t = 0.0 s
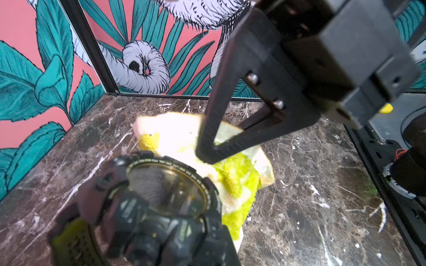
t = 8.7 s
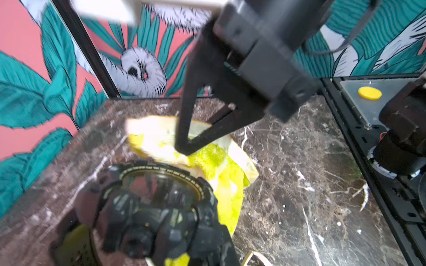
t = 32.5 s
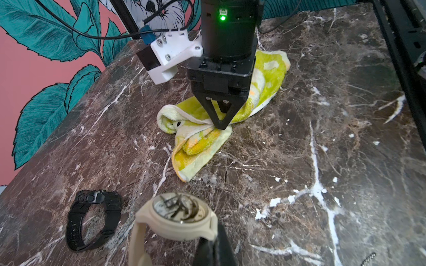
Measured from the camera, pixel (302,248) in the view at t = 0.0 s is 0.257 m away.
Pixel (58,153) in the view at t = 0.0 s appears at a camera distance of 0.418 m.
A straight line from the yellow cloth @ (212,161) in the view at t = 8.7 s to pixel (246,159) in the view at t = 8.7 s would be 0.045 m long.
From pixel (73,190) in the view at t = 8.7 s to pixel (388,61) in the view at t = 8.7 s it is 0.875 m.
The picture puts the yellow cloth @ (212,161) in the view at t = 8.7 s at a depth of 0.157 m.
